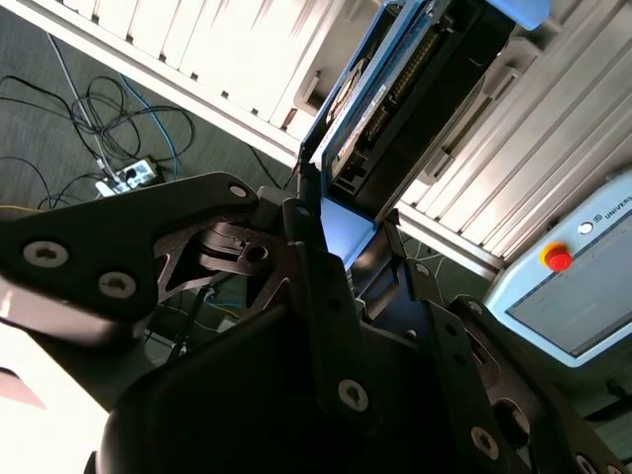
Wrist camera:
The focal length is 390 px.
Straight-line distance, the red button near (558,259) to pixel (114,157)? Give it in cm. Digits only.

136.4

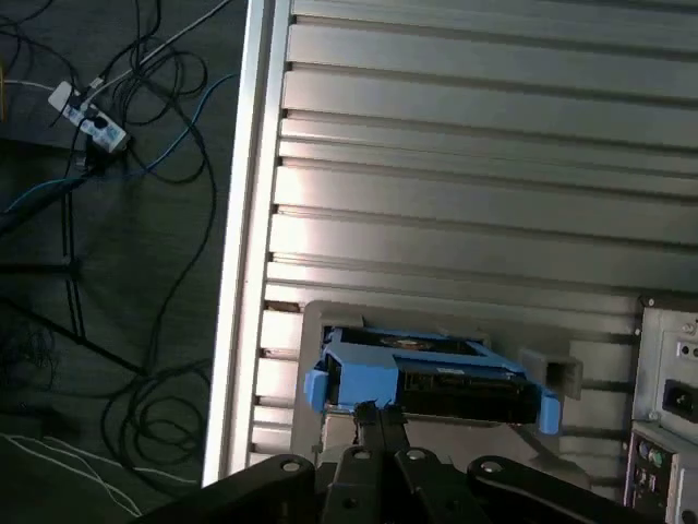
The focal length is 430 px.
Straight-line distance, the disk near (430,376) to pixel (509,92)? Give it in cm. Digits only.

26.5

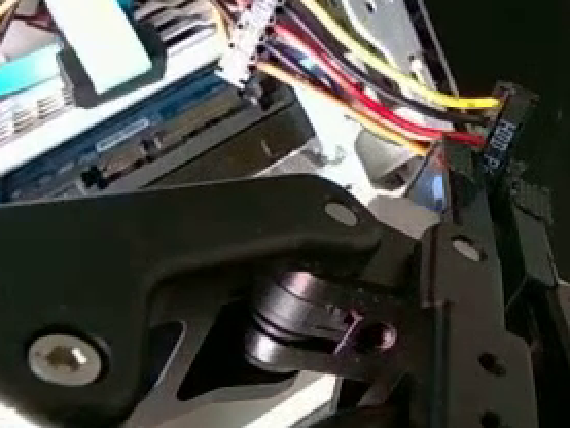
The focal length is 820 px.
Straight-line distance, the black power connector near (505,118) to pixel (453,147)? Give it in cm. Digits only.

1.1

